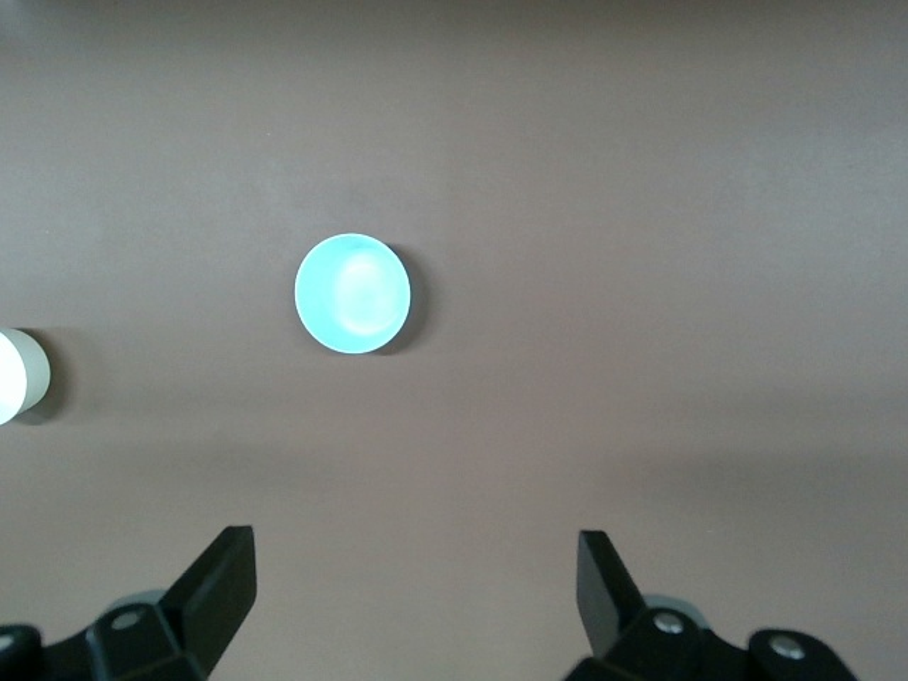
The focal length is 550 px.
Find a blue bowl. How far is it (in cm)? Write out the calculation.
Location: (351, 277)
Edges: (353, 234), (353, 352)
Size in the image = 352 − 234 = 118 px
Physical size ≈ 12.2 cm
Distance = focal length × physical size ÷ size in the image = 550 × 12.2 ÷ 118 = 56.9 cm
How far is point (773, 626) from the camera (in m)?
0.582
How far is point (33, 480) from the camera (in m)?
0.681
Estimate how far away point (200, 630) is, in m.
0.118
